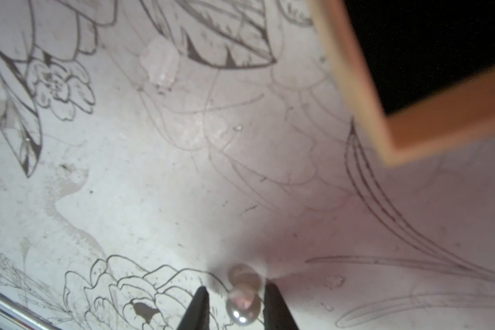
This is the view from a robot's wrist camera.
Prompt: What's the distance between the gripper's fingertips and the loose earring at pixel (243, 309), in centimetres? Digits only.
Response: 0.4

